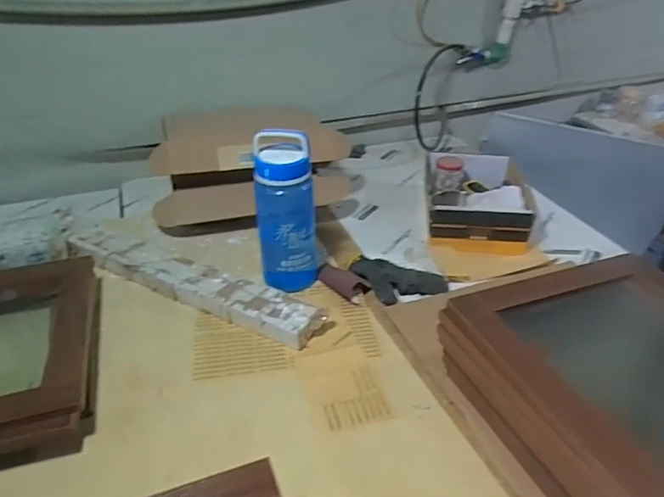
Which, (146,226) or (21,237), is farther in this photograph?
(146,226)

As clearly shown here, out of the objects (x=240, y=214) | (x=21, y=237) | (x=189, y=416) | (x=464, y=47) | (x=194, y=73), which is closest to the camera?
(x=189, y=416)

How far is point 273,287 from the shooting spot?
0.895 m

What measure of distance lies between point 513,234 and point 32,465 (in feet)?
2.996

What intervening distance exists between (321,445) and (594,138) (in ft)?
4.297

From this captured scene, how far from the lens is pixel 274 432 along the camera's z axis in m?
0.693

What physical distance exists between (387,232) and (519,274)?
0.298m

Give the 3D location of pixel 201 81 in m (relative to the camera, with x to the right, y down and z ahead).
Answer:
(-0.414, -0.530, 1.620)

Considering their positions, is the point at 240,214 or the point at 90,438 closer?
the point at 90,438

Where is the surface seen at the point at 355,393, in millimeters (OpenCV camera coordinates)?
(34, 211, 742)

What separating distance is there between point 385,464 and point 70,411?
42.1 centimetres

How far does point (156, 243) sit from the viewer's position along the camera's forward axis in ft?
3.399

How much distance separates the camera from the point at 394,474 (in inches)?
25.11

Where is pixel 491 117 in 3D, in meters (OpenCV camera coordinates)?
(0.472, -0.389, 1.511)

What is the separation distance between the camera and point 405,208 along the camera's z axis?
1.249 meters

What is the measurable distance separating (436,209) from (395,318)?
269 millimetres

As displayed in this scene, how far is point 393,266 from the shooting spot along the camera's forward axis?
1.015 m

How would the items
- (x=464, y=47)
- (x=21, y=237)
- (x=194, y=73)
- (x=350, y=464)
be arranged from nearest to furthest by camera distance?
(x=350, y=464)
(x=21, y=237)
(x=464, y=47)
(x=194, y=73)

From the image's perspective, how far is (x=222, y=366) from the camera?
786 mm

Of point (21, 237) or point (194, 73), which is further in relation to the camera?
point (194, 73)

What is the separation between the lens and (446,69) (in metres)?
1.488

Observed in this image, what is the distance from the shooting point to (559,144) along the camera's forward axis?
1545 millimetres

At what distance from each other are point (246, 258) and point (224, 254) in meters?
0.047
